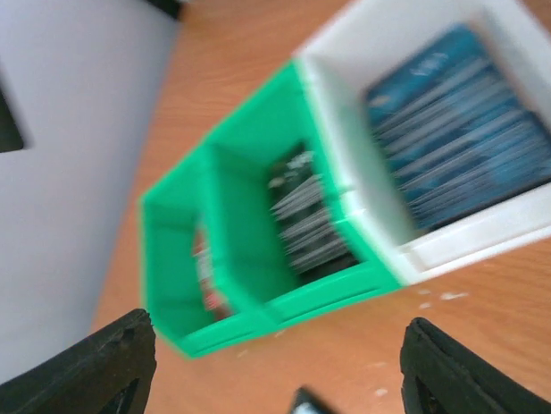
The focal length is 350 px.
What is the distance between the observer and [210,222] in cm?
28.7

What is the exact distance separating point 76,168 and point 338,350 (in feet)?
1.811

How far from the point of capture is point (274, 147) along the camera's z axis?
0.340 m

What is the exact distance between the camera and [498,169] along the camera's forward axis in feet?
0.678

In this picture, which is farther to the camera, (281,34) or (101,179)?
(101,179)

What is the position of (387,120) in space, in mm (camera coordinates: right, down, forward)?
(85, -66, 264)

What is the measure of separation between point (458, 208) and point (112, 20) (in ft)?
2.125

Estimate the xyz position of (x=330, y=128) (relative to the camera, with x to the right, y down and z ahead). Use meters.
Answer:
(0.035, -0.050, 0.223)

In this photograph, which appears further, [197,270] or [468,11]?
[197,270]

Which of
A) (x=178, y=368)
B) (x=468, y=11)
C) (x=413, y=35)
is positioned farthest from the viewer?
(x=178, y=368)

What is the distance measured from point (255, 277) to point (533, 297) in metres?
0.186

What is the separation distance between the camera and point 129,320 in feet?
0.259

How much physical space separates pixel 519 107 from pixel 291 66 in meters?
0.153

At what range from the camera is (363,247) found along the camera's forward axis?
0.682 ft

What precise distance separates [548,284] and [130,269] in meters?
0.513

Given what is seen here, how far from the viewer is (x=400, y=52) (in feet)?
0.869

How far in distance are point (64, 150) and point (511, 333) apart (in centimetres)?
65.7

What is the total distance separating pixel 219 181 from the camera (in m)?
0.308

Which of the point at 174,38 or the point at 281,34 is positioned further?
the point at 174,38

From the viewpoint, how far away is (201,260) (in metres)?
0.400

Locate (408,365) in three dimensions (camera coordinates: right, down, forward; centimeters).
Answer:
(3.3, 3.9, 8.6)

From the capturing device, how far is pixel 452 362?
66 millimetres

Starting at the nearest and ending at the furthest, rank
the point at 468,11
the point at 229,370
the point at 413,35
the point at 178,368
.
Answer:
the point at 468,11, the point at 413,35, the point at 229,370, the point at 178,368
